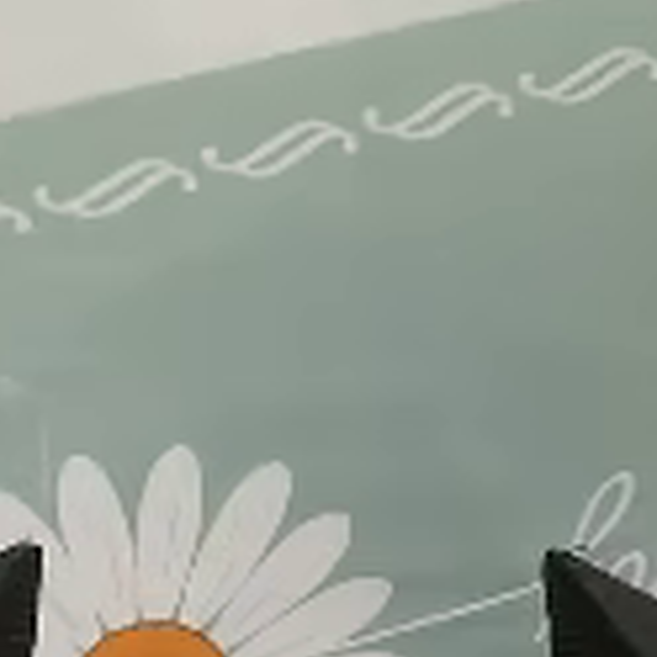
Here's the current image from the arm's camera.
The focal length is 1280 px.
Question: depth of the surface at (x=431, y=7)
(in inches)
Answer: 10.6

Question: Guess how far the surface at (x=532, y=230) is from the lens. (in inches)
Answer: 11.2

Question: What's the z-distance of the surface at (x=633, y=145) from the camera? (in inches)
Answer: 11.3

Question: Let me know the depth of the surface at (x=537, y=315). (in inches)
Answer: 11.4

